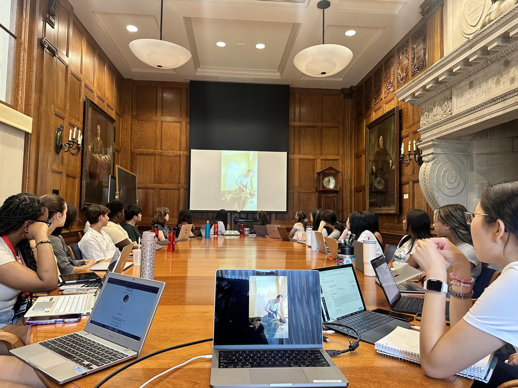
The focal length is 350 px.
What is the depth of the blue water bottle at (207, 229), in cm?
528.5
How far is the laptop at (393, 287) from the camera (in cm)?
153.4
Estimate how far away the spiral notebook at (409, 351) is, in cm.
100.3
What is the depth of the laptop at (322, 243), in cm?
345.3
